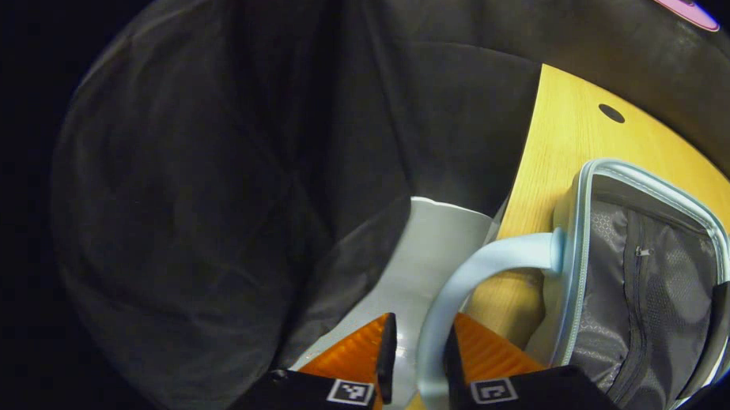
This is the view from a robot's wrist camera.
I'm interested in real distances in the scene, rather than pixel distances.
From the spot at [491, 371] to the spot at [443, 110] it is 62.1 centimeters.
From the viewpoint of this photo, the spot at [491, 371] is 6.4 centimeters away.
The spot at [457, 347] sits 8.6 centimeters from the camera.
